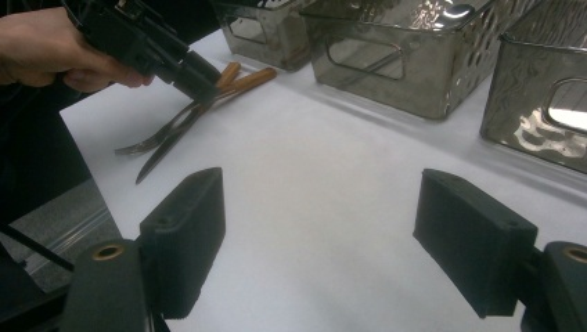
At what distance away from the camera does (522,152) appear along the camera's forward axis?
0.682 feet

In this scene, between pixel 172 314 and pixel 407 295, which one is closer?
pixel 172 314

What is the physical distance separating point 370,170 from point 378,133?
0.044 metres

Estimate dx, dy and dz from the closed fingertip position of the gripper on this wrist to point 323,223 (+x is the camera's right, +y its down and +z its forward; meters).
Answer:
(0.012, 0.033, 0.094)

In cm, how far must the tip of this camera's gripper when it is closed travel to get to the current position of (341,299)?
9.0

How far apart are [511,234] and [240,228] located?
7.07 inches

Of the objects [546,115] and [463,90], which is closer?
[546,115]

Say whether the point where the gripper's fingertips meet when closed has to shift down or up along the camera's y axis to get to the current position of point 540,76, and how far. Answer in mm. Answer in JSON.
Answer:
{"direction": "up", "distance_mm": 57}

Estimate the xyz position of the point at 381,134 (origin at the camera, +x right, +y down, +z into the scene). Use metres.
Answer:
(0.075, -0.026, 0.255)

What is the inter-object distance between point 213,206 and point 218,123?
0.252m

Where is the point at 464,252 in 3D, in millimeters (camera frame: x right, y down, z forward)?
(45, 23, 79)

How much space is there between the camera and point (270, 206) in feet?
0.747

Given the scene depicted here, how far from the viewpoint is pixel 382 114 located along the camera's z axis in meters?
0.273

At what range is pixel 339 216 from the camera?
0.680ft

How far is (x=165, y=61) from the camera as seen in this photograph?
260 millimetres

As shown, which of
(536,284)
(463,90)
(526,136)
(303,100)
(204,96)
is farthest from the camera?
(303,100)

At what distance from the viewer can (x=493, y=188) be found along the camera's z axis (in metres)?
0.194

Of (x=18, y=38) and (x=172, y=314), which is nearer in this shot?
(x=172, y=314)

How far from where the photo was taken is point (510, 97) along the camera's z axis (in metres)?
0.188

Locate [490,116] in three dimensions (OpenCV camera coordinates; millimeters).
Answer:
(137, -34, 207)

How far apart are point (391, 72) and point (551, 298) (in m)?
0.218

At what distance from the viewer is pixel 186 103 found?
37.8cm

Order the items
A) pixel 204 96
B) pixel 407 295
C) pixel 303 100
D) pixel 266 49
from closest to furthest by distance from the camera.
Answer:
1. pixel 407 295
2. pixel 204 96
3. pixel 303 100
4. pixel 266 49

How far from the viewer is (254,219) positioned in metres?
0.223

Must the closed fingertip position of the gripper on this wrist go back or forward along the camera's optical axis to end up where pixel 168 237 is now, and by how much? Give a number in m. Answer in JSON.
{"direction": "back", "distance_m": 0.048}

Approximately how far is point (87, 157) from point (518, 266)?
1.303ft

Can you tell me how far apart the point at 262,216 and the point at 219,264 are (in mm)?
45
